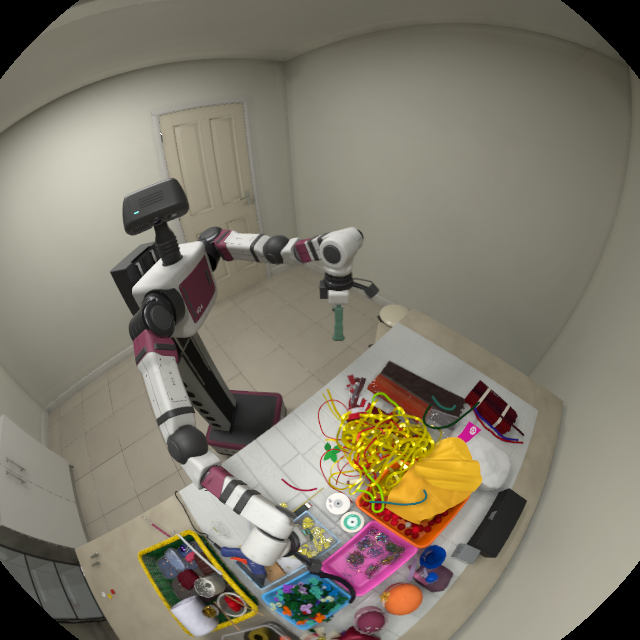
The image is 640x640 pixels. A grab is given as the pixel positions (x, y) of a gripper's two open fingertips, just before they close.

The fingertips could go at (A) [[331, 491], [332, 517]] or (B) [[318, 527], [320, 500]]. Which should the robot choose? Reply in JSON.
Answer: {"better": "A", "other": "misses"}

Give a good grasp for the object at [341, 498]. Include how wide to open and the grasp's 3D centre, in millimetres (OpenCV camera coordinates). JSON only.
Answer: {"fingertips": [[334, 516], [340, 492]], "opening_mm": 75, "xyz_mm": [48, 500, 521]}

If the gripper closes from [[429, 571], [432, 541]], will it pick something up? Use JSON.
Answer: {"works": true}

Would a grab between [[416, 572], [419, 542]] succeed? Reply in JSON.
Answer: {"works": false, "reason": "blocked"}

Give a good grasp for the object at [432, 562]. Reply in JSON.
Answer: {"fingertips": [[424, 570], [437, 542]]}

